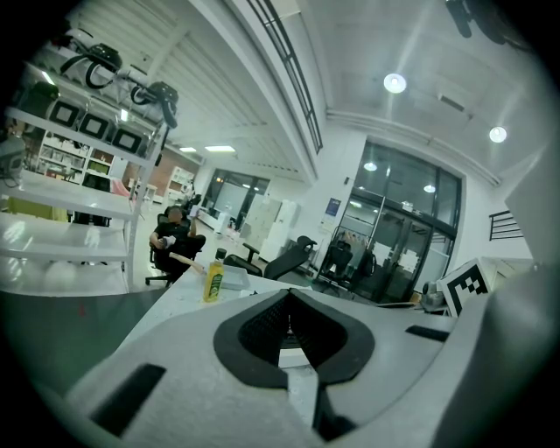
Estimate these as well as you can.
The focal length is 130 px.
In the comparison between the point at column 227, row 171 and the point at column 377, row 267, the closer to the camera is the point at column 377, row 267.
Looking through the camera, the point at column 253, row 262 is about 316 centimeters away.
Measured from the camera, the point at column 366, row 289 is 297 centimeters away.
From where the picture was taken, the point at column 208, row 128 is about 262 centimeters away.
